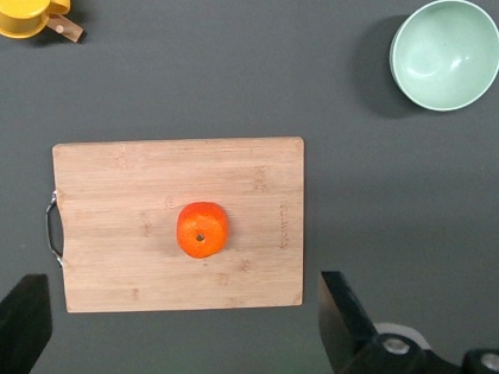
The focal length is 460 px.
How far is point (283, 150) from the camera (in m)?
0.612
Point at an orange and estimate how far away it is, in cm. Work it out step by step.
Position in the image: (202, 221)
Endpoints: (202, 202), (202, 258)
Size in the image = 258 - 202 = 56 px
True size ≈ 7.1 cm
Depth = focal length × true size / size in the image = 460 × 7.1 / 56 = 58.3 cm
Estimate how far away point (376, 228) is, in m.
0.646
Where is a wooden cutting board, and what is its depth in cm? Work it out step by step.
Position in the image: (122, 191)
Endpoints: (64, 228), (302, 221)
Size in the image = √((302 - 64)² + (228 - 221)²) = 238 px
True size ≈ 32.5 cm
Depth = focal length × true size / size in the image = 460 × 32.5 / 238 = 62.8 cm
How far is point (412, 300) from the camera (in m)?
0.664
